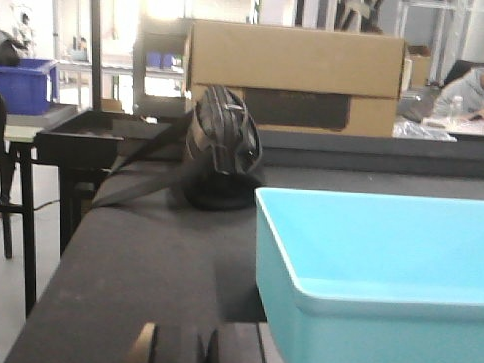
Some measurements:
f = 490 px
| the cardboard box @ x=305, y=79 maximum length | 47.2 cm |
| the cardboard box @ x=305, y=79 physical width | 21.4 cm |
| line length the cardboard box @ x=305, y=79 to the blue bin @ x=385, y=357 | 87.6 cm |
